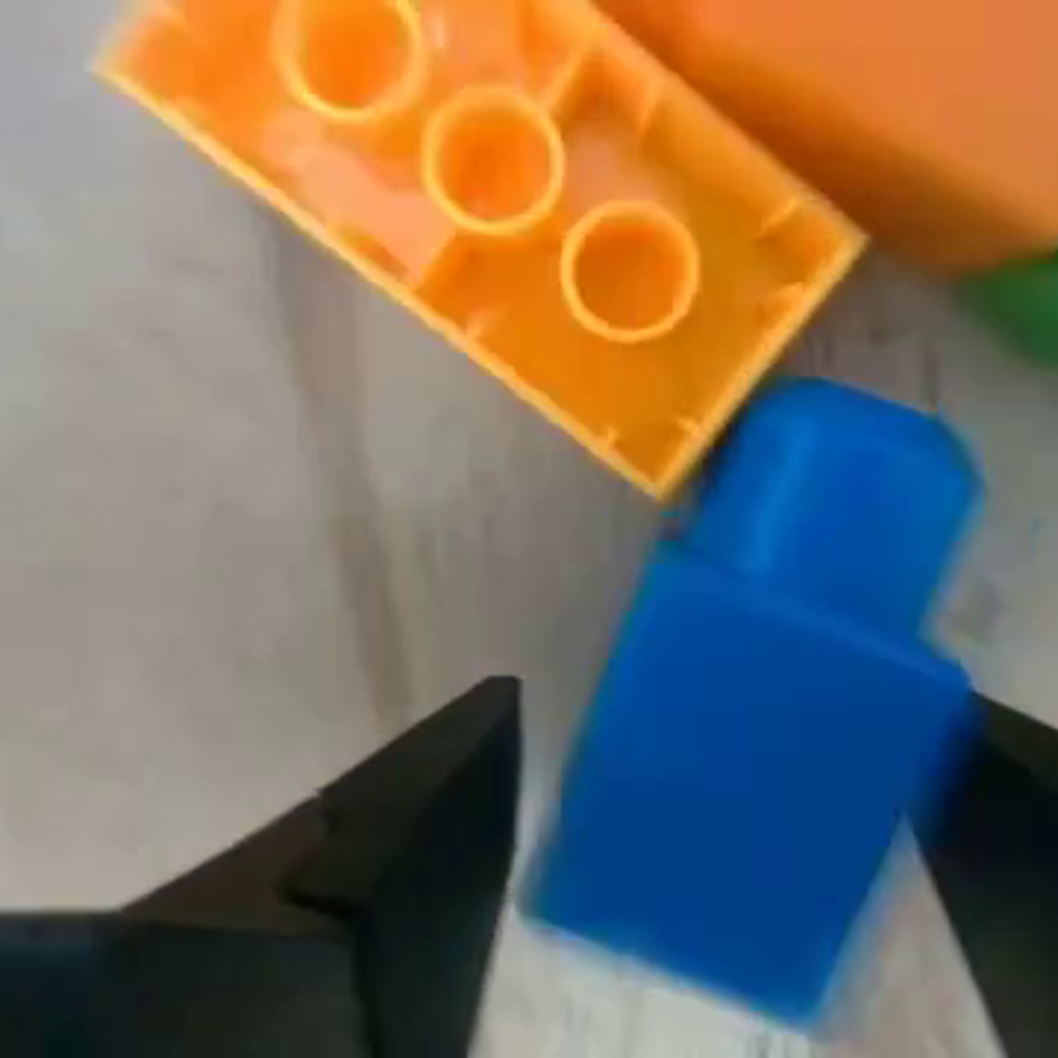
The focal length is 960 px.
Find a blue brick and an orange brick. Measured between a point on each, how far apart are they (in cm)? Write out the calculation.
Blue brick: at (756, 721), depth ≈ 8.2 cm
Orange brick: at (495, 207), depth ≈ 8.6 cm
Gap in the image plane ≈ 5.1 cm
Depth gap = 8.6 − 8.2 = 0.4 cm
Total distance = √(gap in the image plane² + depth gap²) = √(5.1² + 0.4²) = 5.1 cm
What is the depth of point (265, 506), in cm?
11.3
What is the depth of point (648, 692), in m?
0.081
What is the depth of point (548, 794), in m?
0.120
